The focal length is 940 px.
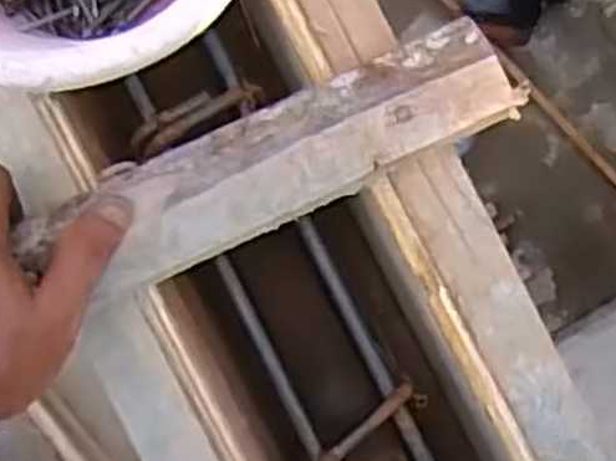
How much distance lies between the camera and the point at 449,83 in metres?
0.464

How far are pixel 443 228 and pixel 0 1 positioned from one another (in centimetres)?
25.2

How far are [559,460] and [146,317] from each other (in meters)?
0.226

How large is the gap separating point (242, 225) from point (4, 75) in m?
0.146

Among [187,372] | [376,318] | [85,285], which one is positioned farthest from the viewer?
[376,318]

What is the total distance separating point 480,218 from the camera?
49.5 centimetres

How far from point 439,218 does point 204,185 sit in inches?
4.87

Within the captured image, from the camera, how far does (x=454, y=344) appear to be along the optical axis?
1.617 feet

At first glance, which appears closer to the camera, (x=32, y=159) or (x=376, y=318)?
(x=32, y=159)

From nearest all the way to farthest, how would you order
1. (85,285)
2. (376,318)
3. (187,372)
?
1. (85,285)
2. (187,372)
3. (376,318)

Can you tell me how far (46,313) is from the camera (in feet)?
1.442

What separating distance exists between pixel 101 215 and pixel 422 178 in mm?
162

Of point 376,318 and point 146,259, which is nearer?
point 146,259

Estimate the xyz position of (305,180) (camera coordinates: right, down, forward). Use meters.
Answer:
(-0.001, -0.024, 0.464)

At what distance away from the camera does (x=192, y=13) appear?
0.359 m

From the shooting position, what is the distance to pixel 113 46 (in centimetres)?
35.6

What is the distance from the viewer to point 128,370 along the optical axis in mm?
497

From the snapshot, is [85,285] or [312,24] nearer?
[85,285]

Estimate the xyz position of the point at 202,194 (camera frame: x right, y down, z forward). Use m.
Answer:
(-0.050, -0.018, 0.463)

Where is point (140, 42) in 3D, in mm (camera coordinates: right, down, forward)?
(-61, -69, 356)

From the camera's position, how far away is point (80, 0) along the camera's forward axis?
0.483m

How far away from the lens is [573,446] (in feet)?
1.613

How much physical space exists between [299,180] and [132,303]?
0.109 metres
